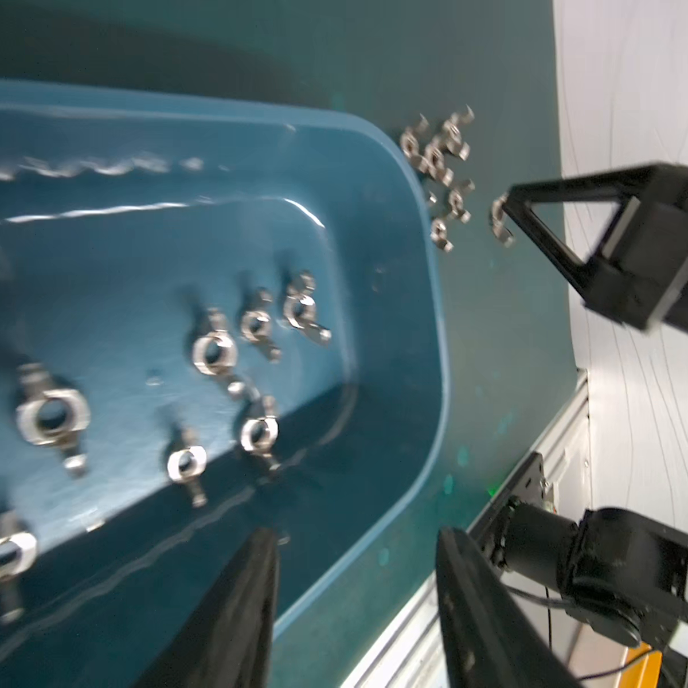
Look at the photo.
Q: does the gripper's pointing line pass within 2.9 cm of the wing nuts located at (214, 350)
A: no
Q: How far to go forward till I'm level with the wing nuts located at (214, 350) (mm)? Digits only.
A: 94
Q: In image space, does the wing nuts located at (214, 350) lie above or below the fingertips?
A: above
